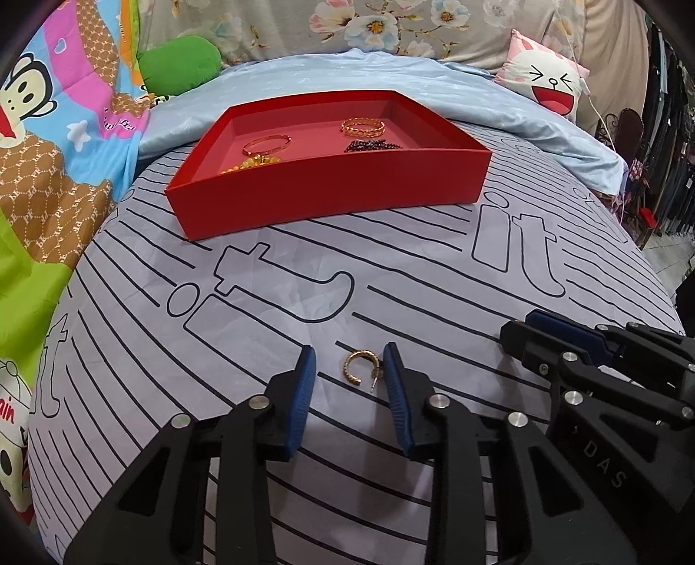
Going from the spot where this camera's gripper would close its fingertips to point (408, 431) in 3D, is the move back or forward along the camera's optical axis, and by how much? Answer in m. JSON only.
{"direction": "back", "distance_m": 0.061}

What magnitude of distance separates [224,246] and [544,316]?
20.9cm

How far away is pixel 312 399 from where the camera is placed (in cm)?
11.4

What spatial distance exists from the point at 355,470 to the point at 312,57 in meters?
1.116

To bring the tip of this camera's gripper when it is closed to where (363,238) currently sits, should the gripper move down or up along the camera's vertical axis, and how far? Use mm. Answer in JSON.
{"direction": "up", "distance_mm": 64}

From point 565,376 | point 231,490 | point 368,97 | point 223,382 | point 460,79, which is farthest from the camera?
point 460,79

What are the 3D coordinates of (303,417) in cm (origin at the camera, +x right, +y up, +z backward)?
(-1.5, -4.7, -8.4)

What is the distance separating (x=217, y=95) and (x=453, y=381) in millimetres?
624

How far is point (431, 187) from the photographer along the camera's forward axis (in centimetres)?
18.3

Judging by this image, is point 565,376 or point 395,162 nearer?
point 565,376

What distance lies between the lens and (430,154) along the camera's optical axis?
0.160 metres

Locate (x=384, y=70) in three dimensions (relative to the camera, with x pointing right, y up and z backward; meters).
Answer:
(0.105, 0.603, -0.580)

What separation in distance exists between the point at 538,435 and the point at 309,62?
104.0 cm

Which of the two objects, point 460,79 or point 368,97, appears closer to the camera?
point 368,97

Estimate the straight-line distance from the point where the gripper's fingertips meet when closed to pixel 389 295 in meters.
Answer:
0.040

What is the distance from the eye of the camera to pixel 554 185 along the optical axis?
0.802 feet

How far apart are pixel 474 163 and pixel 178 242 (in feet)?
0.780

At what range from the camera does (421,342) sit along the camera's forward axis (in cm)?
13.1

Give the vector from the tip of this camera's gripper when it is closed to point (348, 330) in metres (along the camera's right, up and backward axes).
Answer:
(0.001, 0.010, -0.006)

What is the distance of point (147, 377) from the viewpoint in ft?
0.375

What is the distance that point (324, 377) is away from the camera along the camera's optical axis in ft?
0.398

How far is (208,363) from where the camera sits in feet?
0.403

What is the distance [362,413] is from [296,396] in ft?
0.137

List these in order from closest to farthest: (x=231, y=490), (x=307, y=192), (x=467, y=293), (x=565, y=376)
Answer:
(x=231, y=490) → (x=565, y=376) → (x=467, y=293) → (x=307, y=192)

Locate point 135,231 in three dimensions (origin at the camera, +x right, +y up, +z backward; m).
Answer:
(-0.204, 0.049, -0.194)

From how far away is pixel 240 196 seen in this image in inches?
6.33
